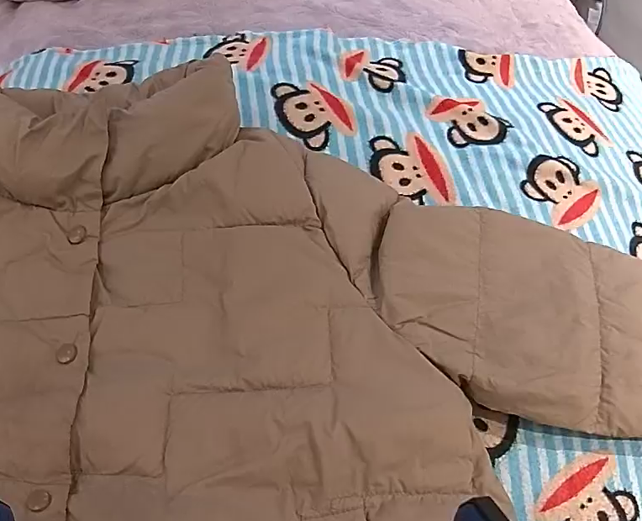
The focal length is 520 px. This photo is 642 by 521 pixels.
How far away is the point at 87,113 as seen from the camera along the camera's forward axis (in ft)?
1.26

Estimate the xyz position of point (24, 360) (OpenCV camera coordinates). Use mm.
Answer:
(-197, 62, 302)

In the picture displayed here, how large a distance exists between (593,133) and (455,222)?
243 millimetres

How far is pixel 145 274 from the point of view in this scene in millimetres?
351

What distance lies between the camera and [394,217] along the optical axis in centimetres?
38.5

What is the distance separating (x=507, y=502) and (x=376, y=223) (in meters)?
0.21

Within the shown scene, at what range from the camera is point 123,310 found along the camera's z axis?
334 mm

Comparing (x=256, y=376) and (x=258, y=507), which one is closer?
(x=258, y=507)

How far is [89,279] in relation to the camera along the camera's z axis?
346 millimetres

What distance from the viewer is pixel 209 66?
0.40 metres

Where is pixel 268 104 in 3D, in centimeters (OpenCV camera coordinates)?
(-4.5, -14.9, 47.7)

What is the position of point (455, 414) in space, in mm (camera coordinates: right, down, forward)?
(85, 91, 304)

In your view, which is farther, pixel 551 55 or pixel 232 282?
pixel 551 55

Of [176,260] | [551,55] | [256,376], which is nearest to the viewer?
[256,376]

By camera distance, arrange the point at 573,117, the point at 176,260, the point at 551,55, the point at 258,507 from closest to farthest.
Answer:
the point at 258,507
the point at 176,260
the point at 573,117
the point at 551,55

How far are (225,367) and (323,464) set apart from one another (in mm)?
86

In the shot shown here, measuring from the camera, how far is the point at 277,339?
0.32 meters

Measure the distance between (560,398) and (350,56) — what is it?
0.41m

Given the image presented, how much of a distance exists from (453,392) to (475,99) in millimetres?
331

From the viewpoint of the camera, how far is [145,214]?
14.90 inches

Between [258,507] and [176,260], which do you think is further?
[176,260]

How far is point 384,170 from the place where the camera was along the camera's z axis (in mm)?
451

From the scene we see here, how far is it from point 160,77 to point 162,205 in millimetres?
137
